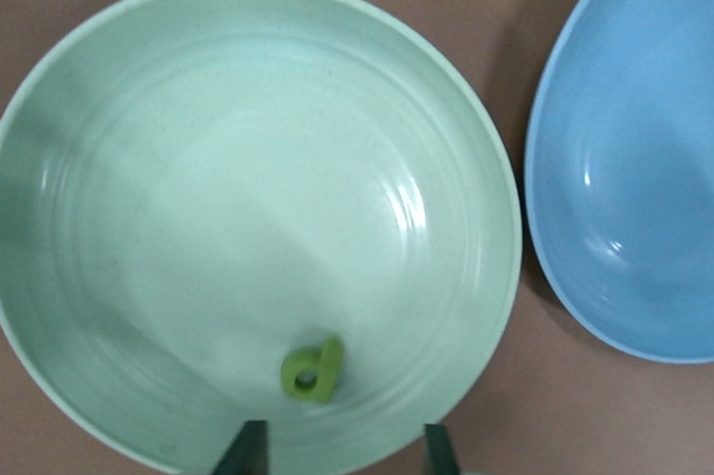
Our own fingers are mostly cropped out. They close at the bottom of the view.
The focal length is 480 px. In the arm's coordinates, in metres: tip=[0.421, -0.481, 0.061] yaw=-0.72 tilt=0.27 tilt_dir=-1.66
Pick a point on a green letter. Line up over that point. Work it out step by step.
Green letter: at (312, 372)
Where the gripper would land: (331, 382)
Error right in the image ≈ -0.008 m
Error up in the image ≈ 0.003 m
Image right, in the arm's axes = (cos(yaw), sin(yaw)) = (cos(-0.72), sin(-0.72)) = (0.752, -0.659)
Image up, in the arm's axes = (-sin(yaw), cos(yaw)) = (0.659, 0.752)
Move = error right × image right + error up × image up = -0.008 × (0.752, -0.659) + 0.003 × (0.659, 0.752) = (-0.004, 0.008) m
Target = tip + move = (0.421, -0.481) + (-0.004, 0.008) = (0.417, -0.473) m
Length of the move = √((-0.004)² + 0.008²) = 0.009 m
Lined up already (within 0.02 m)? 0.009 < 0.02, so yes
